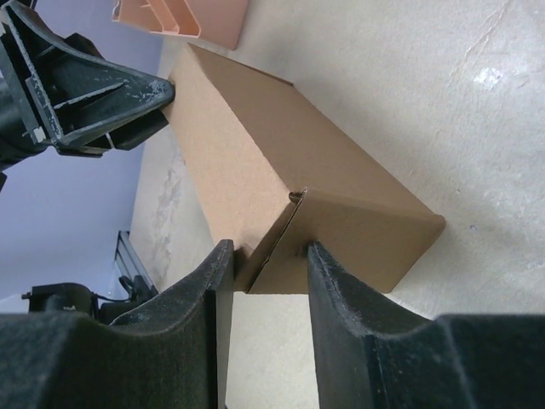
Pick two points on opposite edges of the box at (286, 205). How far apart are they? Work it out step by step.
Actual span ~ 17.6 cm
Edges: (171, 104), (383, 291)
Span in the image = sqrt((383 - 171)**2 + (291 - 104)**2) = 283 px
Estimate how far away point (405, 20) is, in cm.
21.0
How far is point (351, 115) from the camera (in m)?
0.240
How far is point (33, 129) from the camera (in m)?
0.244
